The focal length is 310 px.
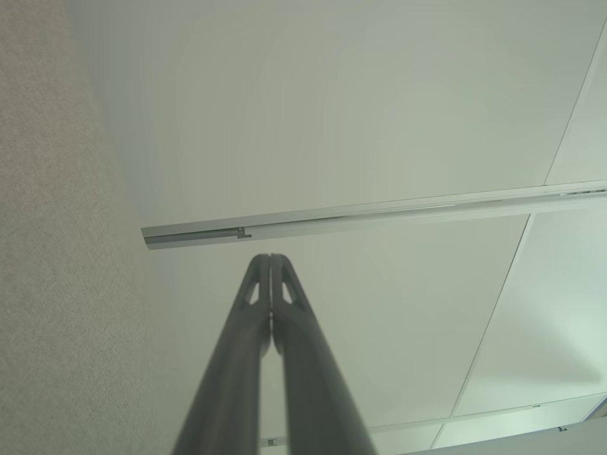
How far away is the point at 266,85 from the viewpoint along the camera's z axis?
1.989 ft

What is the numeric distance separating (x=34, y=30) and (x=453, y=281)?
105.2 cm

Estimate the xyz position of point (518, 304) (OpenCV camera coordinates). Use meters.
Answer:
(0.716, 0.258, 1.058)

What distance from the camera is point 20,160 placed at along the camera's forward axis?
187mm

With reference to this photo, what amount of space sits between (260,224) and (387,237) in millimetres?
346

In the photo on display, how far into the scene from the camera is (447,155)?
2.486 ft

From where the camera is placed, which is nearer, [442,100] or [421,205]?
[442,100]

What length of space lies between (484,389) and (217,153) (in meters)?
1.38

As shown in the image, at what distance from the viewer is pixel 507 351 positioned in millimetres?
1171

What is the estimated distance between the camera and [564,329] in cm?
116.8

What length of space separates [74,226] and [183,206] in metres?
0.47

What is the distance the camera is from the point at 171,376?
17.24 inches

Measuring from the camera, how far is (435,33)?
0.62m

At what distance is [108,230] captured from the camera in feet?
0.99

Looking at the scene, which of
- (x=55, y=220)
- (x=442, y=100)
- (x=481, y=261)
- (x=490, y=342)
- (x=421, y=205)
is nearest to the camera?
(x=55, y=220)

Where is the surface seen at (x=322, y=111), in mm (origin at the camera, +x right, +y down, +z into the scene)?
(40, -242, 653)

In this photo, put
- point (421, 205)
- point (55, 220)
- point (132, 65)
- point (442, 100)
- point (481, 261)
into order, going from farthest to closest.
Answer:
point (481, 261) → point (421, 205) → point (442, 100) → point (132, 65) → point (55, 220)

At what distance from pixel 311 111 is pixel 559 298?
1.07m

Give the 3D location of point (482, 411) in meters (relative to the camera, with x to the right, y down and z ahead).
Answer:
(0.785, 0.806, 1.351)

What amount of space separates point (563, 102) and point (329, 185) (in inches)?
22.27

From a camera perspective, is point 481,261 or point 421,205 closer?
point 421,205

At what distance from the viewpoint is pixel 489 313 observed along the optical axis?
3.455ft

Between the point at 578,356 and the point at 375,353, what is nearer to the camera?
the point at 375,353
